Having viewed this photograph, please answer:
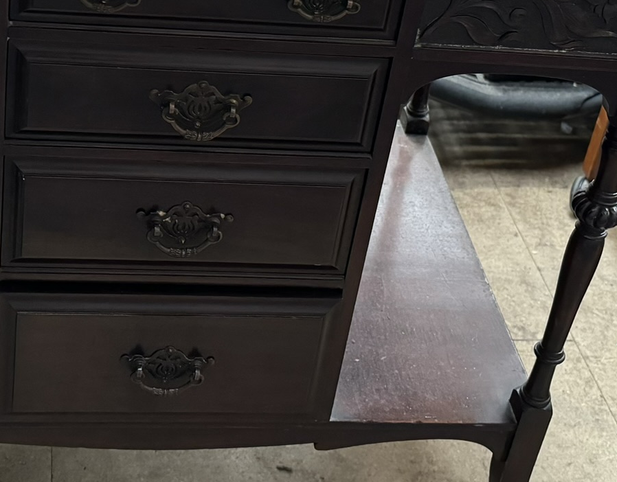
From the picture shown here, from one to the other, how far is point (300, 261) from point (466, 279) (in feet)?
1.29

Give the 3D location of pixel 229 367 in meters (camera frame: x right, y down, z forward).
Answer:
(-0.08, 0.12, 1.12)

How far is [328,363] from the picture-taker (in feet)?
3.73

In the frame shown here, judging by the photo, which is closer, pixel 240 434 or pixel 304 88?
pixel 304 88

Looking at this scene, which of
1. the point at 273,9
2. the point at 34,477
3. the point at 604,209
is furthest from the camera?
the point at 34,477

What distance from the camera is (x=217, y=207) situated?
1011mm

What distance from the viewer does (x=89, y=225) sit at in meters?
1.00

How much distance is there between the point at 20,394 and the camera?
3.59 ft

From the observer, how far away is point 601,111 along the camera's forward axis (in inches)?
78.0

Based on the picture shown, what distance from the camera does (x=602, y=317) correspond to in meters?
1.79

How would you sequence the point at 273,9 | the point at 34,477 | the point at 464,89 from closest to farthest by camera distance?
the point at 273,9
the point at 34,477
the point at 464,89

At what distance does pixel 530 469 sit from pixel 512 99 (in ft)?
3.07

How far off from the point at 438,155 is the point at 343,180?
3.56 ft

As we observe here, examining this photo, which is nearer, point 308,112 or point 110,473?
point 308,112

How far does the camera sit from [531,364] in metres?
1.70

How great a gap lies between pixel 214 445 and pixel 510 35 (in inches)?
19.9

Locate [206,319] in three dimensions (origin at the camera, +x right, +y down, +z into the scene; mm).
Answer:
(-94, 72, 1081)

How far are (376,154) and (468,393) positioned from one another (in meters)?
0.35

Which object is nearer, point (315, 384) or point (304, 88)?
point (304, 88)

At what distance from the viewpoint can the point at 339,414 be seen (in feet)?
3.91

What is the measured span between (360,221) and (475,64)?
0.56 feet

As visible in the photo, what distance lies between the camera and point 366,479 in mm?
1468

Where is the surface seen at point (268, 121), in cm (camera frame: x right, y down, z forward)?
(-3, -10, 96)
